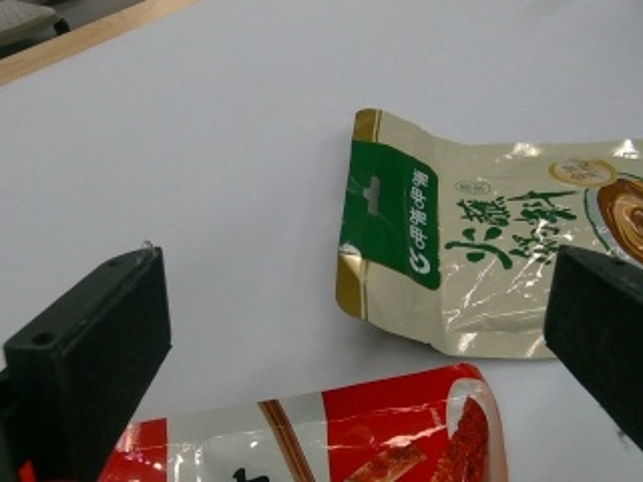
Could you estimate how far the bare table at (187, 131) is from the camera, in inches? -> Roughly 10.6 inches.
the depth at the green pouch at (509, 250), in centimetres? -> Roughly 19.6 centimetres.
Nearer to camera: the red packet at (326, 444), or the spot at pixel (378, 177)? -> The red packet at (326, 444).
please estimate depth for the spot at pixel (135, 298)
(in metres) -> Roughly 0.079 metres.
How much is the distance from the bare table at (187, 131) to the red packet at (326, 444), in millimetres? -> Roughly 204 millimetres.
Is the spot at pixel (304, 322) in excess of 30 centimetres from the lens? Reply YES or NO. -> NO.
